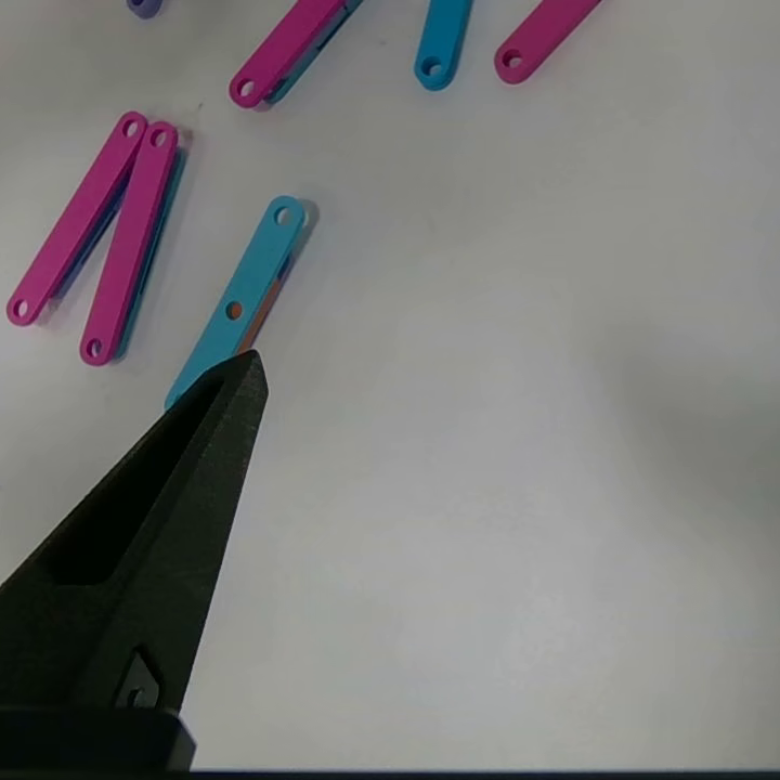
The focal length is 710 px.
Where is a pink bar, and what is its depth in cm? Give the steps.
Pixel: (98, 191)
Endpoints: (15, 324), (142, 116)
Span in pixels = √((142 - 15)² + (324 - 116)²) = 244 px
Real span ≈ 12.8 cm
Depth = focal length × real span / span in pixels = 710 × 12.8 / 244 = 37.2 cm
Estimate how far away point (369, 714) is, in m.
0.295
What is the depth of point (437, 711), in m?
0.287
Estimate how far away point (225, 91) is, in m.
0.365
